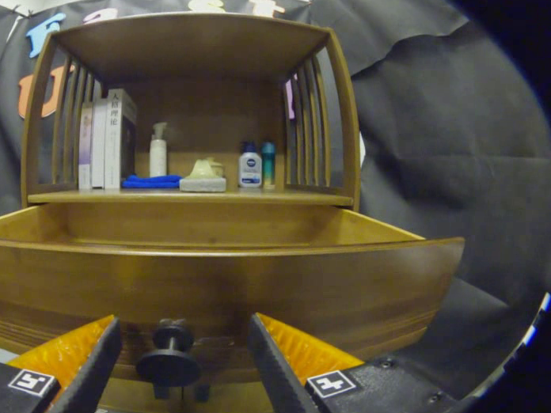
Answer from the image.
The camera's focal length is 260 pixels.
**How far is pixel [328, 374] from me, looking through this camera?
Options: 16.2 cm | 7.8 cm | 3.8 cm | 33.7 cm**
7.8 cm

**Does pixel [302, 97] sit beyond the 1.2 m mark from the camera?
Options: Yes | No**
No

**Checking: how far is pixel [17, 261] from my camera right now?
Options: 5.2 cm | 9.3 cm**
9.3 cm

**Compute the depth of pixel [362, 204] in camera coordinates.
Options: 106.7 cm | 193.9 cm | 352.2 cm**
106.7 cm

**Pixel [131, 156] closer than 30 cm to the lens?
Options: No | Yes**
No

